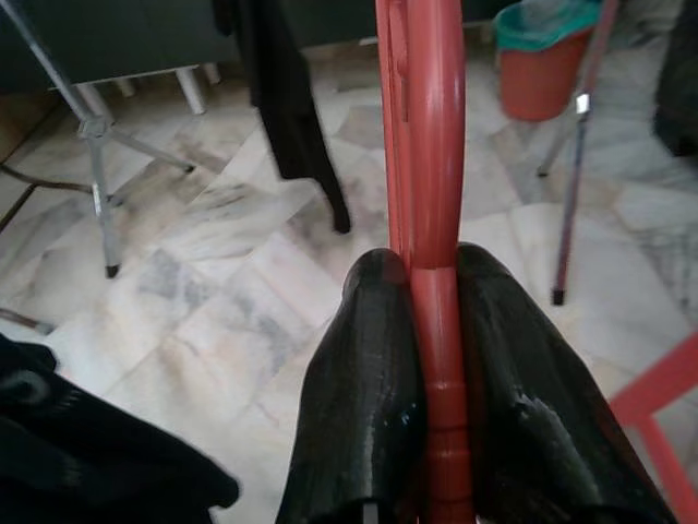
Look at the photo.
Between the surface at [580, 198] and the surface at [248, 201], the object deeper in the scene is the surface at [248, 201].
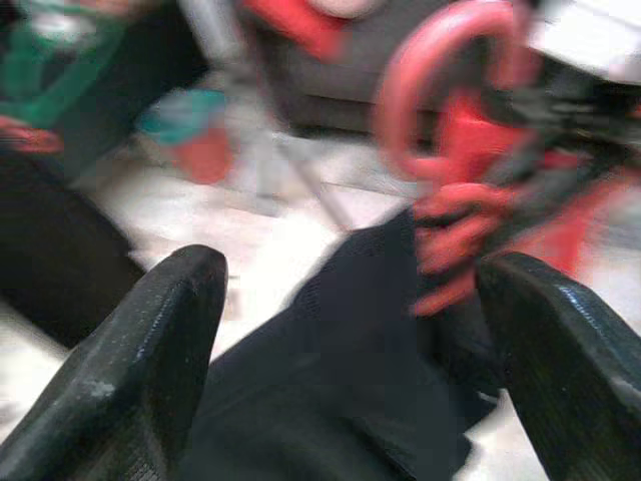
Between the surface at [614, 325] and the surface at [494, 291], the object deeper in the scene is the surface at [494, 291].
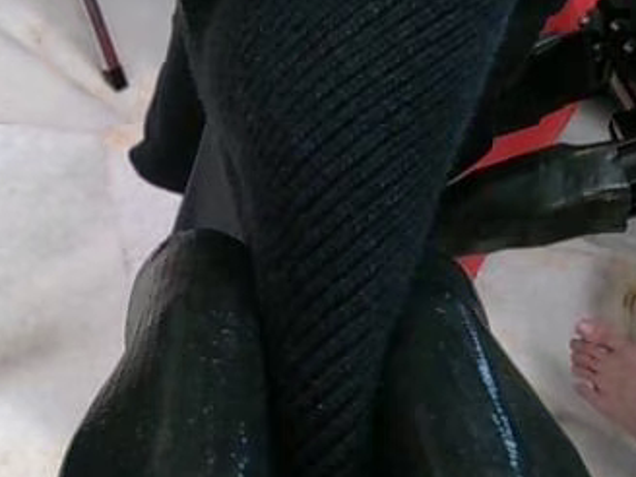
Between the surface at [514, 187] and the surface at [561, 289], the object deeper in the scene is the surface at [561, 289].
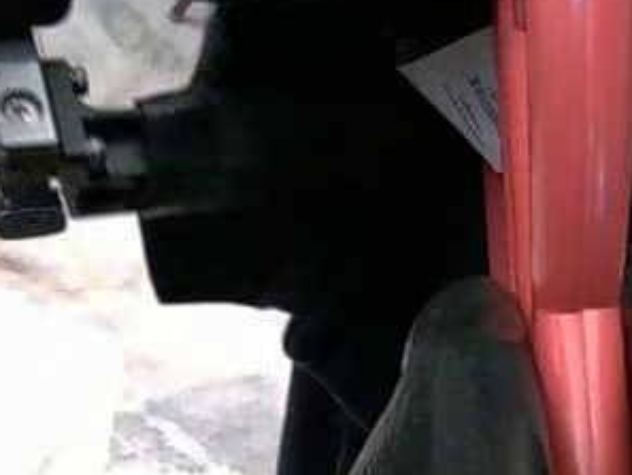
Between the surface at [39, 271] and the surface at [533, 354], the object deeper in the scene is the surface at [39, 271].
